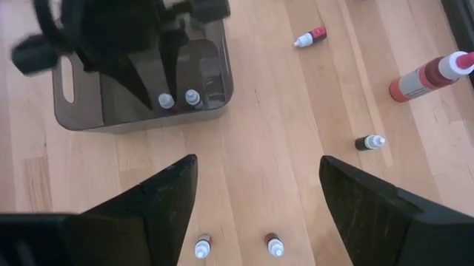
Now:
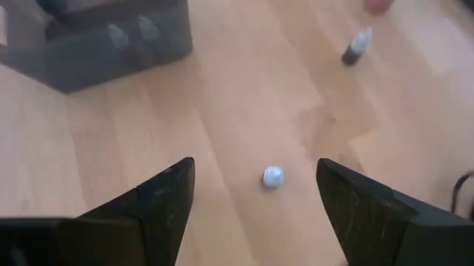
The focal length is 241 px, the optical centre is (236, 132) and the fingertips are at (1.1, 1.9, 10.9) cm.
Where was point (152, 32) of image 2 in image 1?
[195, 99]
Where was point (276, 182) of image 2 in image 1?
[278, 253]
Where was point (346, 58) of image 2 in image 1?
[359, 145]
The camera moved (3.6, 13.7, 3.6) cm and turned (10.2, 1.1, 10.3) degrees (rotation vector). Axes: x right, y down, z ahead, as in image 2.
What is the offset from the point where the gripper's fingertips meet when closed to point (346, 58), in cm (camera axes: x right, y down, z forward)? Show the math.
Match in image 1: (359, 145)
Lens distortion: small
With the camera's turn undone = (359, 145) rotated by (-10.2, -1.1, -10.3) degrees = (360, 166)
Parallax in y = 166 − 58 = 108 px
Pixels from centre = 166 − 132 = 34 px
Depth = (focal length × move down − pixels from centre × move ahead) / parallax = (241 × 13.7 − 34 × 3.6) / 108 = (3301.7 − 122.4) / 108 = 3179.3 / 108 = 29.4 cm
Right of the camera ≈ 13.6 cm
Down from the camera ≈ -9.3 cm
From the fingertips = (right, down, depth) − fingertips = (13.6, -9.3, 29.4) − (1.1, 1.9, 10.9) = (12.5, -11.2, 18.5) cm
Between the fingers? no
